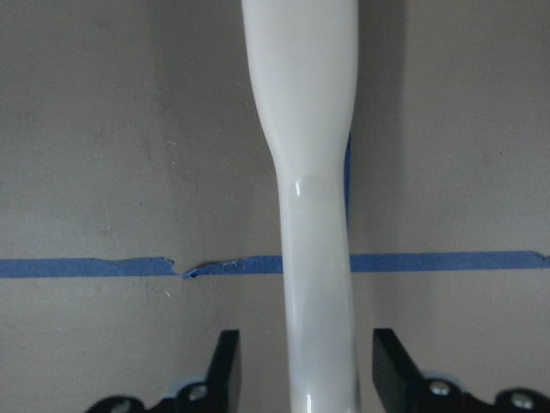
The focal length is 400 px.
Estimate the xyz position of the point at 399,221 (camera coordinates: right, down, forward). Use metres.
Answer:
(0.060, 0.009, 0.200)

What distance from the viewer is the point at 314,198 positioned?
13.5 cm

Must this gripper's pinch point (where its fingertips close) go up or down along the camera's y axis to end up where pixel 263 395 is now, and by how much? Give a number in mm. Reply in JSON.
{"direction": "down", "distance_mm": 46}

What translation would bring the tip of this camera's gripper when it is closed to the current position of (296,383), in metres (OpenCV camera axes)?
(-0.005, 0.000, -0.026)

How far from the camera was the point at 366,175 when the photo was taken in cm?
19.4

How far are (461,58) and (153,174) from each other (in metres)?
0.154

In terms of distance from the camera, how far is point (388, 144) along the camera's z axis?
19.1 centimetres

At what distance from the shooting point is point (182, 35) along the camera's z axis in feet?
0.584

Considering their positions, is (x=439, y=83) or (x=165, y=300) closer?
(x=439, y=83)

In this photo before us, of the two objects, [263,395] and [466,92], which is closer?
[466,92]

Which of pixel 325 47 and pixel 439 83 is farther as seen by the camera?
pixel 439 83

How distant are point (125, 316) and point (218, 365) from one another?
10.1 centimetres

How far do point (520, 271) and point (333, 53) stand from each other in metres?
0.159

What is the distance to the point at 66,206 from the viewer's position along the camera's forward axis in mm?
194

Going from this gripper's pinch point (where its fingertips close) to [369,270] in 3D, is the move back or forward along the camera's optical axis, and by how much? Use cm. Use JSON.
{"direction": "forward", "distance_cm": 4.5}

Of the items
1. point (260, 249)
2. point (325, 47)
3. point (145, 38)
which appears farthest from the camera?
point (260, 249)

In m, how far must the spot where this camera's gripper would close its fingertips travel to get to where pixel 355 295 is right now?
0.057

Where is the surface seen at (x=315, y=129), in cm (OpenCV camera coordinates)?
(1.2, -2.5, 13.4)

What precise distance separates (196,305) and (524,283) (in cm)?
17.4

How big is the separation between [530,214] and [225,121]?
160 mm

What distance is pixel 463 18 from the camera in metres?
0.179

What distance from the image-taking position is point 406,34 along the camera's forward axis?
180 millimetres

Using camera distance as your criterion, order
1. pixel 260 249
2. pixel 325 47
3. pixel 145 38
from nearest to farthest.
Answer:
pixel 325 47, pixel 145 38, pixel 260 249

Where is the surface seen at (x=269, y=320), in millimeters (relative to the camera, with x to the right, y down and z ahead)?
(-6, 62, 210)

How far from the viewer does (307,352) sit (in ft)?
0.432

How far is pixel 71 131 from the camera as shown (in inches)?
7.31
